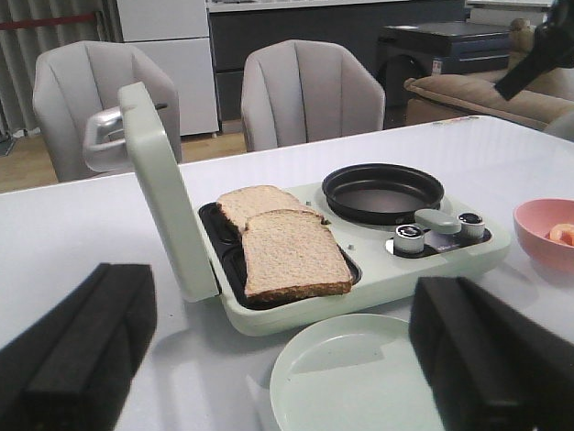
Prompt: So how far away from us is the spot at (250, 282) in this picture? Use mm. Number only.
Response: 444

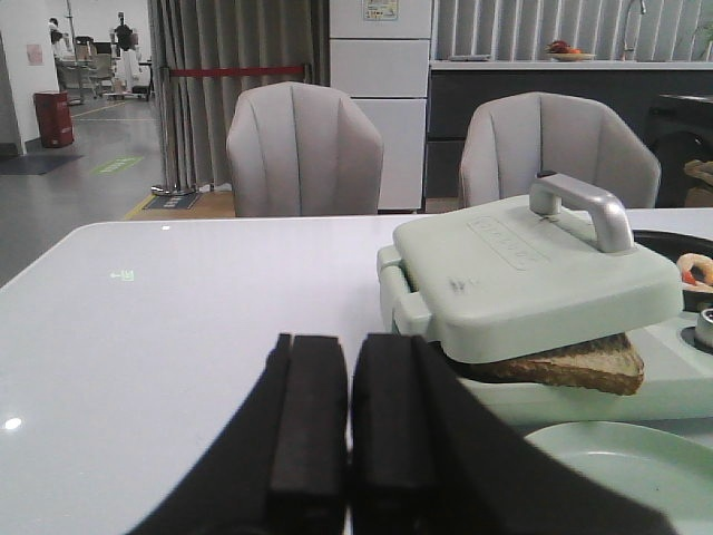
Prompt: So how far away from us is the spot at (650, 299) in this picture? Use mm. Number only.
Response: 353

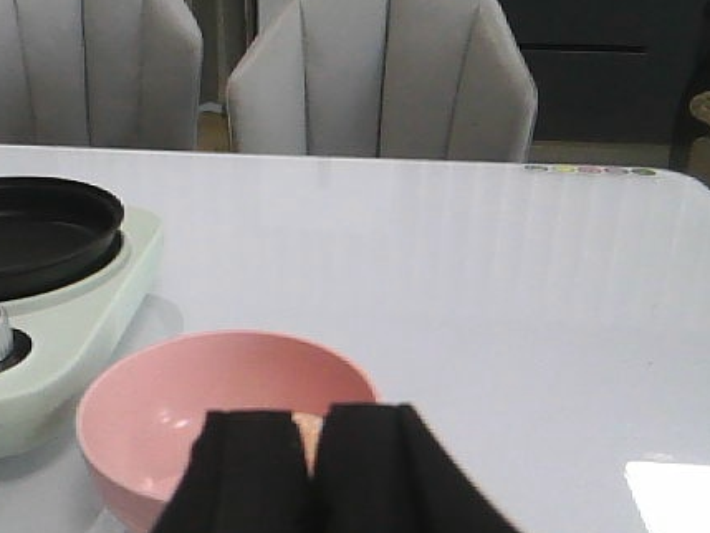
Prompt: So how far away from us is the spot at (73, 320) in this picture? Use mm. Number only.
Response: 419

